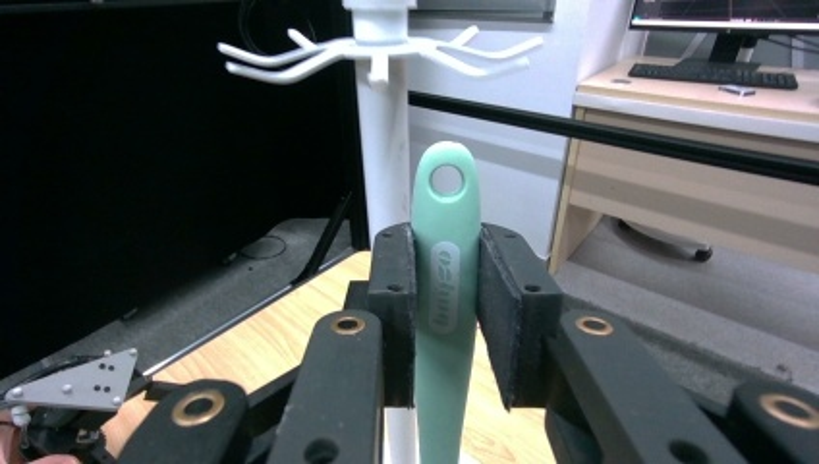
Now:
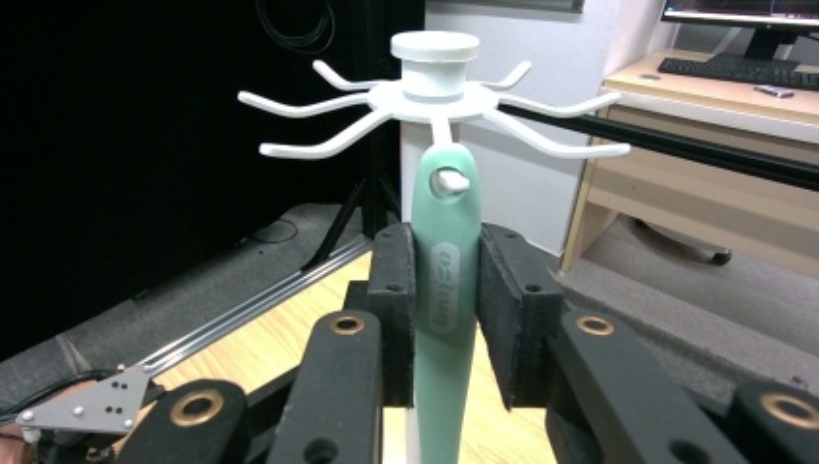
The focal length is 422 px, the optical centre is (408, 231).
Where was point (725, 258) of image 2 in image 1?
[706, 254]
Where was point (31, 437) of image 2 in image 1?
[21, 421]
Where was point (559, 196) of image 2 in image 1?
[542, 199]
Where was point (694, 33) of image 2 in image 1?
[662, 41]
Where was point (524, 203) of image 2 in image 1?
[509, 209]
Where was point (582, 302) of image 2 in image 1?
[570, 303]
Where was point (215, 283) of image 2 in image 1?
[204, 300]
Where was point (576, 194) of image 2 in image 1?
[558, 197]
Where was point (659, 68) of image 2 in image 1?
[630, 73]
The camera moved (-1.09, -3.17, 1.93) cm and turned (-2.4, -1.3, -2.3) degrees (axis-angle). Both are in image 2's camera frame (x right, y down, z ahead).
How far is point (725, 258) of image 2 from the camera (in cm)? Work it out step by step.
Match in image 1: (706, 254)
Lens distortion: small
Corrected for the turn = (706, 254) rotated by (2.4, 1.3, 2.3) degrees = (719, 249)
Parallax in y = 249 − 258 = -9 px, too small to triangulate
Estimated depth ≈ 168.1 cm
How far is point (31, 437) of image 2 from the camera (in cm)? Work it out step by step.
Match in image 1: (21, 421)
Lens distortion: small
Corrected for the turn = (21, 421) rotated by (2.4, 1.3, 2.3) degrees = (38, 382)
Parallax in y = 382 − 437 = -55 px
Pixels from centre = 382 − 231 = 151 px
Depth = (focal length × move down − pixels from centre × move ahead) / parallax = (422 × (-3.17) − 151 × 1.93) / (-55) = (-1337.74 − 291.43) / (-55) = -1629.17 / (-55) = 29.6 cm
